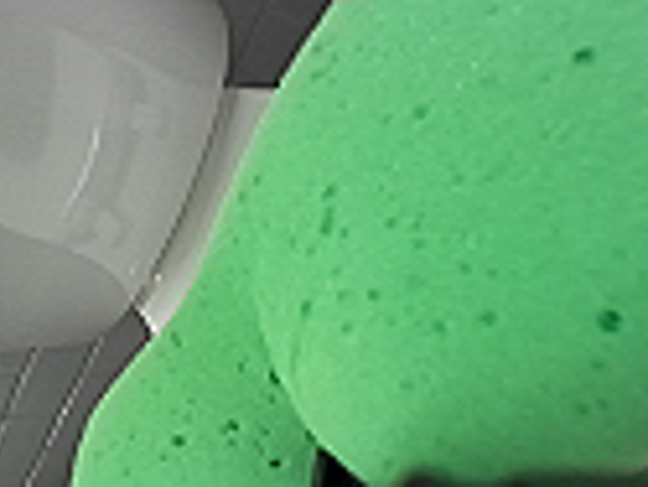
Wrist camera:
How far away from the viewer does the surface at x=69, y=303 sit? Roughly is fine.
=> approximately 34 centimeters
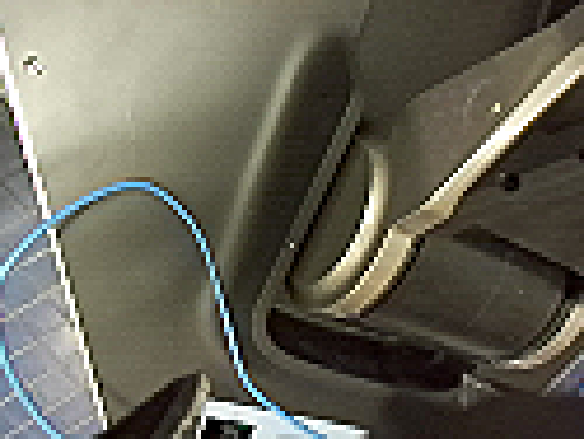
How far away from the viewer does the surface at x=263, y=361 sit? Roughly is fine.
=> approximately 31 centimeters
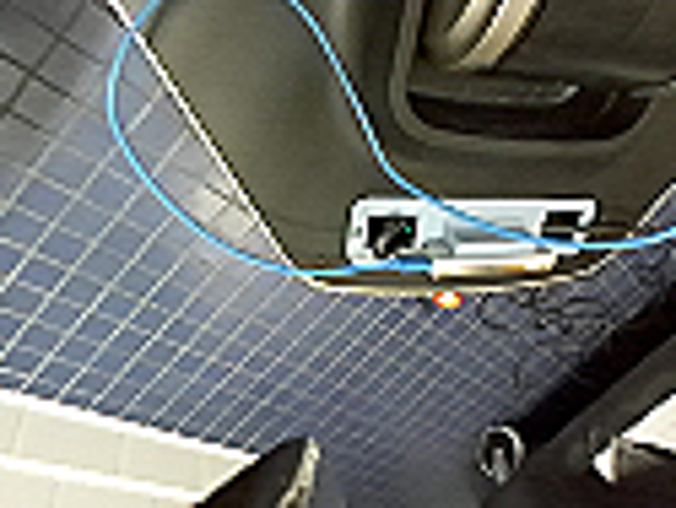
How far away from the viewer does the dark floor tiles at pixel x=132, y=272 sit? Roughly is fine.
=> approximately 69 centimeters
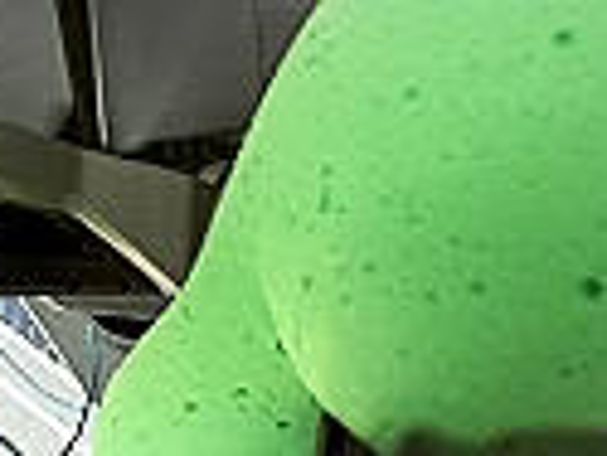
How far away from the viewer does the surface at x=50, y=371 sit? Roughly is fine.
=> approximately 107 centimeters
